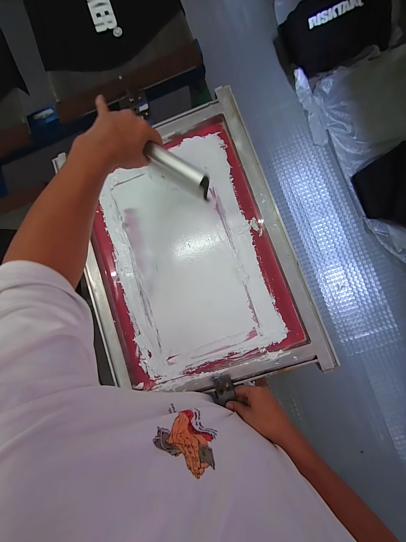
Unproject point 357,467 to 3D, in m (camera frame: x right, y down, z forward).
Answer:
(0.883, 1.122, 1.182)

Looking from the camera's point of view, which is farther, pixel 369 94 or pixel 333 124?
pixel 369 94

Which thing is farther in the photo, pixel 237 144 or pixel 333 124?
pixel 333 124

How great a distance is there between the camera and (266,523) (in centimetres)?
18.5

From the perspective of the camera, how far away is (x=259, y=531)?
0.175 metres

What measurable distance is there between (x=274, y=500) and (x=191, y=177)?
0.432 m

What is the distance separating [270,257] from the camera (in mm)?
479

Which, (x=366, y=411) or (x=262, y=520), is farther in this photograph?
(x=366, y=411)

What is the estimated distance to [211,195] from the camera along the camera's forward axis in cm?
50.0

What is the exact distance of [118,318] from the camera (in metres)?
0.501

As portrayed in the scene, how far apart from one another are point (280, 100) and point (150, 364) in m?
1.580

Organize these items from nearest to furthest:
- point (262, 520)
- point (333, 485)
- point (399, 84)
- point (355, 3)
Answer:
point (262, 520)
point (333, 485)
point (355, 3)
point (399, 84)

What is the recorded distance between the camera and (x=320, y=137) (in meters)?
1.210

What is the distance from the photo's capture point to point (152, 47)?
0.527m

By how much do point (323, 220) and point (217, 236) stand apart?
3.471 ft

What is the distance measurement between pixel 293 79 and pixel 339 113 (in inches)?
12.94

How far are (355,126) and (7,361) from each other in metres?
1.693

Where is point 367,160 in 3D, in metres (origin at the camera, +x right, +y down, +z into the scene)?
(0.936, -0.626, 1.177)

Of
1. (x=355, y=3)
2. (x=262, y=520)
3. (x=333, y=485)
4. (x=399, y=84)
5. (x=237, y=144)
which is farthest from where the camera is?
(x=399, y=84)

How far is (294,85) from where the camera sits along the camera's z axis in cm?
121.8

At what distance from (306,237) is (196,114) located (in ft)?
3.328

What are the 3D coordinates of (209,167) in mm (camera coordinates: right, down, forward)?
(16, -255, 509)

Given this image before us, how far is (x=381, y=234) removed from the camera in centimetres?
118.1
